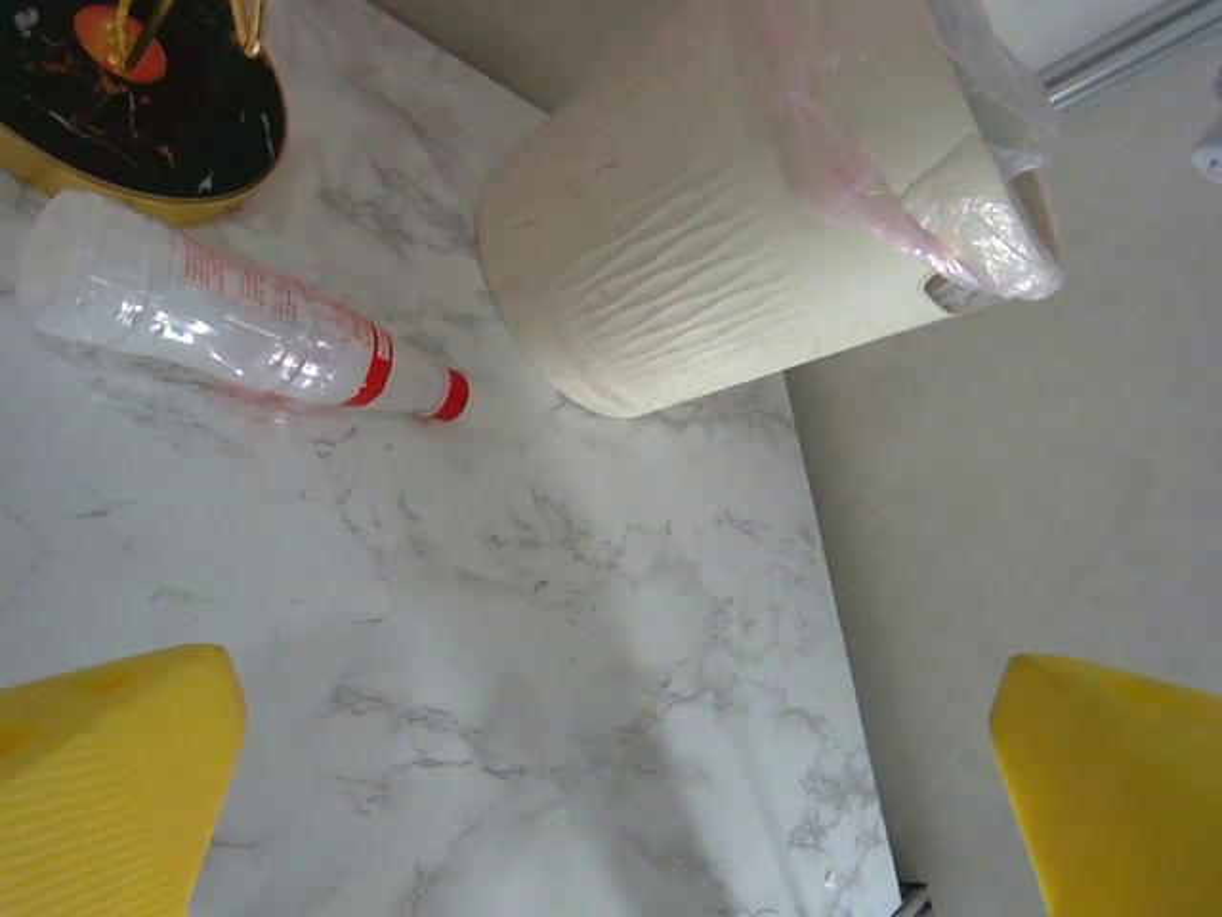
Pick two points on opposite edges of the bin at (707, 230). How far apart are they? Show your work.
Physical size ~ 32.8 cm
Opposite edges: (482, 261), (1047, 96)
Size in the image = sqrt((1047 - 482)**2 + (261 - 96)**2) = 589 px
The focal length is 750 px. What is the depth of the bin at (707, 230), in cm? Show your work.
Distance = focal length * physical size / size in the image = 750 * 32.8 / 589 = 41.8 cm
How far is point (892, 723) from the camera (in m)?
0.772
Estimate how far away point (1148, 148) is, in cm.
67.7
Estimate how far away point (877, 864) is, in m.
0.677
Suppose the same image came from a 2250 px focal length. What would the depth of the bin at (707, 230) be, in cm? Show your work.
Distance = focal length * physical size / size in the image = 2250 * 32.8 / 589 = 125.3 cm
